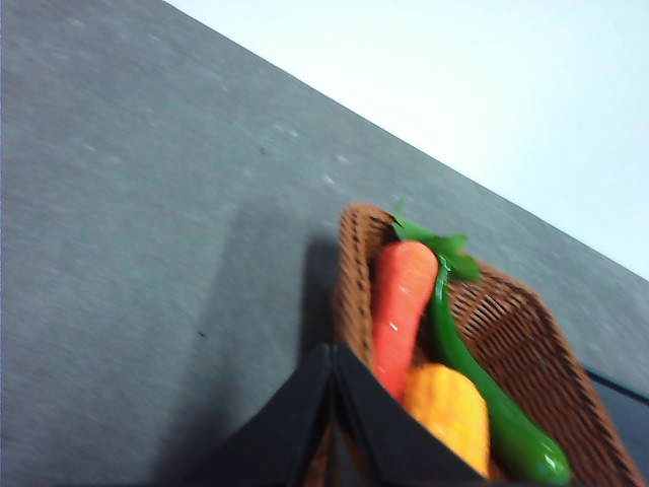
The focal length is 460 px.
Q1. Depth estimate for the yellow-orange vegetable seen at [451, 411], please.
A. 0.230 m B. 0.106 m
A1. A.

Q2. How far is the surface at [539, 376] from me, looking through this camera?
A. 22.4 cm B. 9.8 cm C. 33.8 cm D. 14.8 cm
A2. C.

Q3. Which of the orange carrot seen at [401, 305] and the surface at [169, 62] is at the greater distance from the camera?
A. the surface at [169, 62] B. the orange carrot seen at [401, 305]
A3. A.

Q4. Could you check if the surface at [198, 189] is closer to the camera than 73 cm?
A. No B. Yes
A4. B.

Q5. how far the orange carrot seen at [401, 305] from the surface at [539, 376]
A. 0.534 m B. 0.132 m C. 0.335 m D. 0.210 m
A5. B.

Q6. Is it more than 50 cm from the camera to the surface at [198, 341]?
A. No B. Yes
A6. A.

